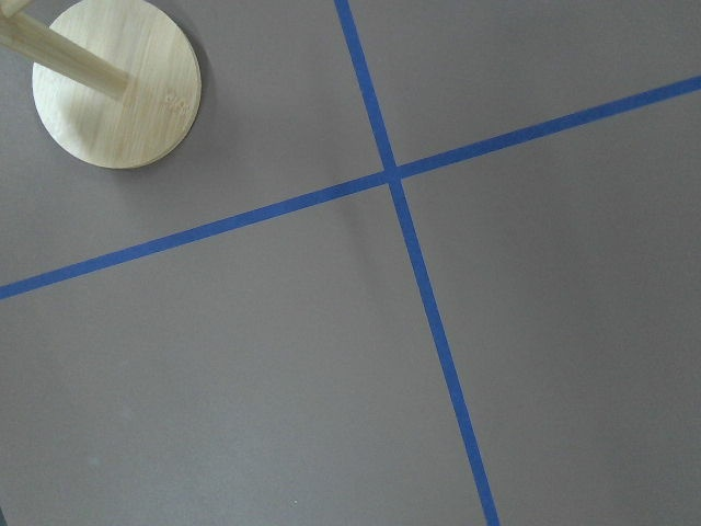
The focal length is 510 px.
**Estimate depth: the surface at <263, 69>.
A: 39.2 centimeters
B: 58.7 centimeters
C: 17.5 centimeters
D: 26.2 centimeters**
A

**Distance from the surface at <88, 445> to the surface at <456, 486>?
A: 147.4 centimeters
B: 14.2 centimeters
C: 30.9 centimeters
D: 67.5 centimeters**
C

**Give me the depth of the surface at <10, 128>.
A: 40.5 centimeters
B: 60.4 centimeters**
A

**Depth estimate for the surface at <456, 486>, please.
A: 41.8 centimeters
B: 67.4 centimeters**
A

